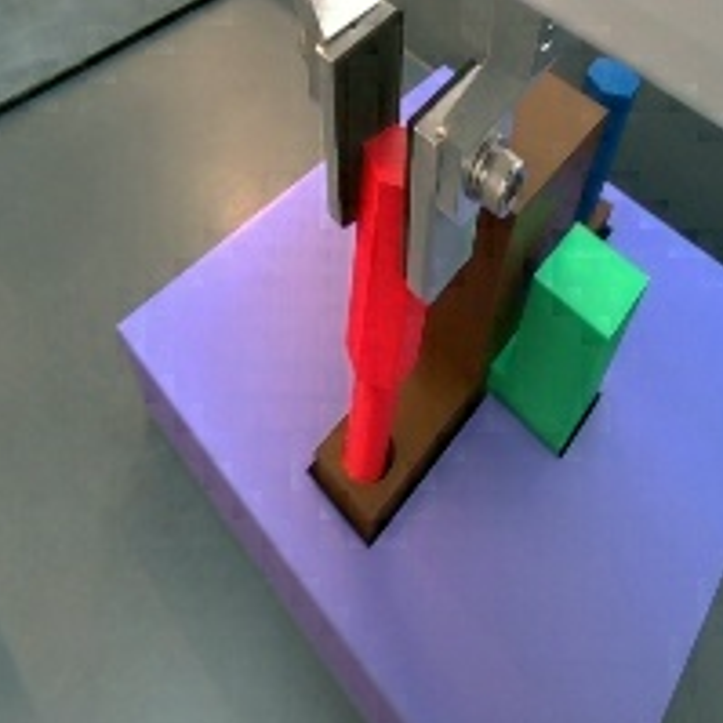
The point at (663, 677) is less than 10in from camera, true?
Yes
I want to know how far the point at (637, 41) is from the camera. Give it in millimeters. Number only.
65
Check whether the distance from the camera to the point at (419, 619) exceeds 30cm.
No
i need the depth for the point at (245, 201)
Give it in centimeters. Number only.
36.4
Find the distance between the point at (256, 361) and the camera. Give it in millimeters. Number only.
242
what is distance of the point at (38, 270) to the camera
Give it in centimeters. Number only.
33.1
